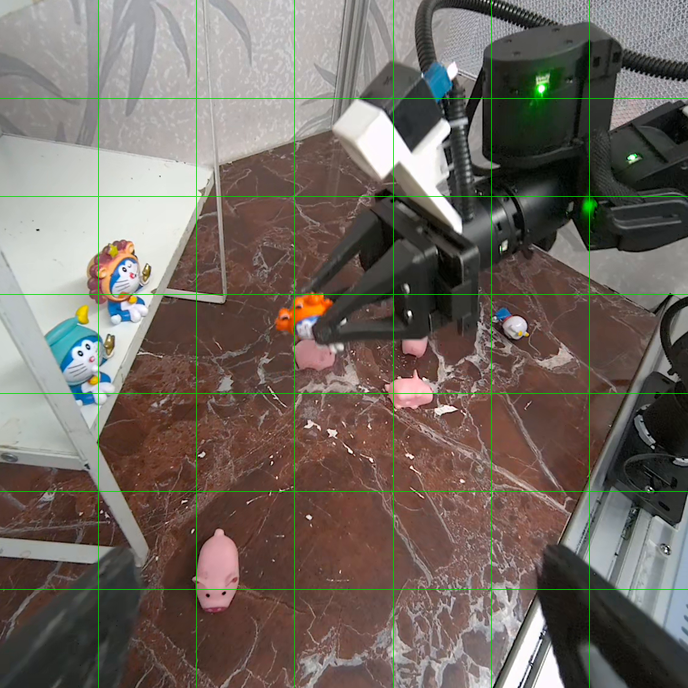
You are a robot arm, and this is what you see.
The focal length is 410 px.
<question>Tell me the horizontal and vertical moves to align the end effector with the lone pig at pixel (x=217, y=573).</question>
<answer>Left 3.5 in, down 7.8 in.</answer>
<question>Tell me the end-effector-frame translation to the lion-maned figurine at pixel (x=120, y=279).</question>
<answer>Left 5.0 in, up 0.2 in, forward 6.7 in.</answer>
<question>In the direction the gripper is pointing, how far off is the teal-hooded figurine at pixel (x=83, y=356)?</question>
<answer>Roughly 4.6 in.</answer>
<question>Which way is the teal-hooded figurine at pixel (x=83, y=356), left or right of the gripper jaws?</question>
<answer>Left.</answer>
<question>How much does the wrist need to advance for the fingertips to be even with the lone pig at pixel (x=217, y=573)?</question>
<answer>Roughly 5.5 in.</answer>
